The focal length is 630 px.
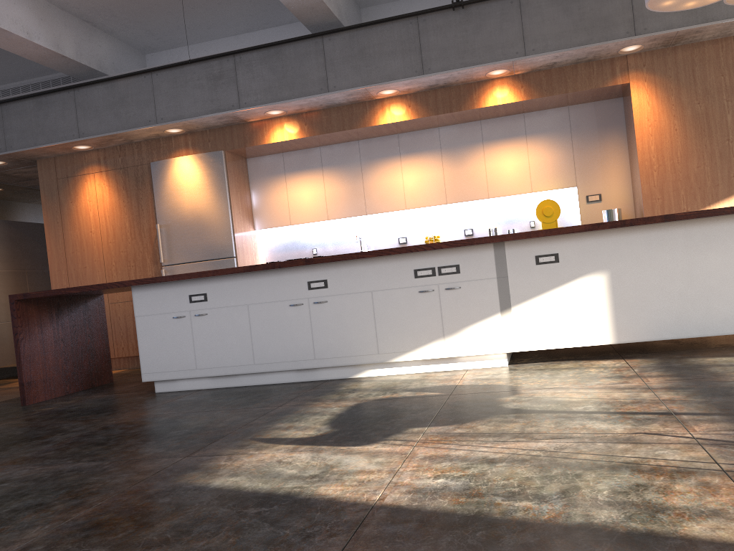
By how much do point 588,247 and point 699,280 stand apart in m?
0.76

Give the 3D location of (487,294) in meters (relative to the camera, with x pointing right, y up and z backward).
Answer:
(0.69, -0.04, -4.65)

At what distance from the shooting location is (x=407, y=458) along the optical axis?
255 cm

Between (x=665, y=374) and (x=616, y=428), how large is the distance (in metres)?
1.24

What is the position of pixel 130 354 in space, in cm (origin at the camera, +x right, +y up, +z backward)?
(-322, -80, -774)

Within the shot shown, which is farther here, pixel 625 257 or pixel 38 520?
pixel 625 257

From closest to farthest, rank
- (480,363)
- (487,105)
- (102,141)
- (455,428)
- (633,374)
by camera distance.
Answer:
(455,428) → (633,374) → (480,363) → (487,105) → (102,141)

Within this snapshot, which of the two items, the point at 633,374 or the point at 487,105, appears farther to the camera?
the point at 487,105

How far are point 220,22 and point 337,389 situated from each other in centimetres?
513

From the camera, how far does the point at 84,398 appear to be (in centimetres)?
550

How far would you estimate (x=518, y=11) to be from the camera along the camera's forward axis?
6099mm

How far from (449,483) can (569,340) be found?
8.54 ft

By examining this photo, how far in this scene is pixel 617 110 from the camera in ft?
22.7

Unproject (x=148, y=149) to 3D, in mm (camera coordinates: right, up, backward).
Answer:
(-2944, 1671, -7592)

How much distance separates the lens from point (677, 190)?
248 inches

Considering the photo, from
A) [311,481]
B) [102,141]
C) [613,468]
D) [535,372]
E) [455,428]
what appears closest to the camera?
[613,468]

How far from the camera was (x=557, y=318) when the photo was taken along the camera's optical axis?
4550 millimetres

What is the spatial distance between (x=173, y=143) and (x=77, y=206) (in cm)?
152

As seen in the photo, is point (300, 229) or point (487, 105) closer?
point (487, 105)

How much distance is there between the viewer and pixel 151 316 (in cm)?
528

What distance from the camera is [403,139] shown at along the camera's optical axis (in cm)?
745

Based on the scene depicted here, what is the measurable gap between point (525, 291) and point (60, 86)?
5.94 meters

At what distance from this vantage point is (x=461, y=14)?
622cm
